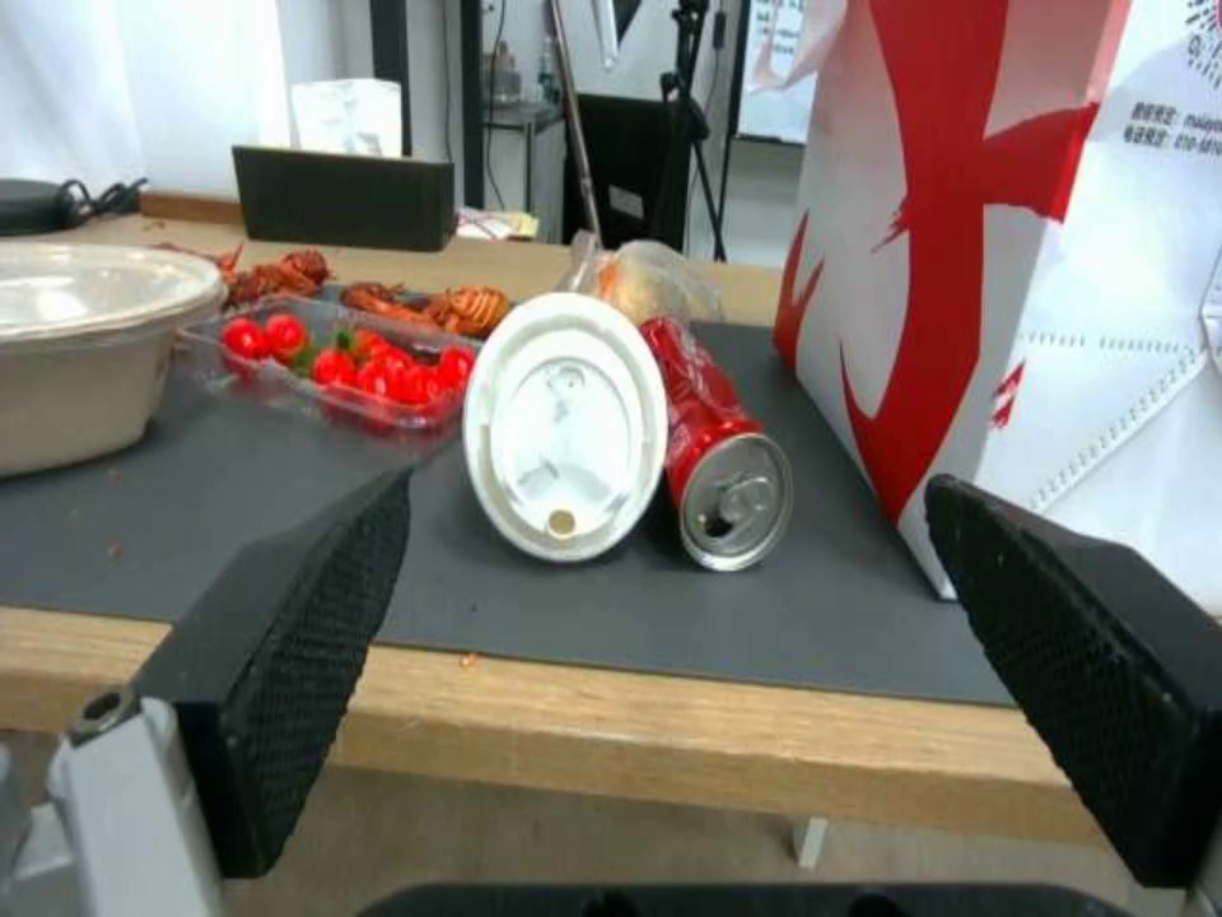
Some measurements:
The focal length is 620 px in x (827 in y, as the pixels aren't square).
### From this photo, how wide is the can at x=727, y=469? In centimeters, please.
4.2 centimeters

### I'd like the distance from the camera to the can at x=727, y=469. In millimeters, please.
271 millimeters

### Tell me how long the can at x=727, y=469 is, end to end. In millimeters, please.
125 millimeters

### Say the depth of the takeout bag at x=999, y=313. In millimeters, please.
245 millimeters

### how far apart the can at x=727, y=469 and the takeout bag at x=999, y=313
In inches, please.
4.6 inches

